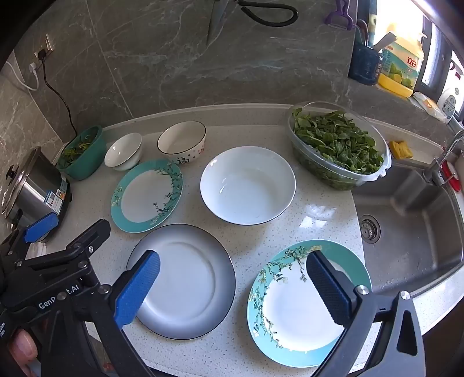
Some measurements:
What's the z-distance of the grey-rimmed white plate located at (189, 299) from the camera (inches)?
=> 9.7 inches or so.
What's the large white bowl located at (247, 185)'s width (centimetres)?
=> Best guess: 15.8 centimetres.
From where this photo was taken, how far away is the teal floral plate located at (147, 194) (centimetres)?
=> About 36.5 centimetres.
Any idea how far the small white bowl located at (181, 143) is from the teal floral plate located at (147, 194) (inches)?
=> Roughly 6.2 inches in a straight line.
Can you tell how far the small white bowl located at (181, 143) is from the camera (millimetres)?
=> It's roughly 429 millimetres from the lens.
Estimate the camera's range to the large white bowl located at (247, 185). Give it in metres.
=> It's 0.347 metres away.
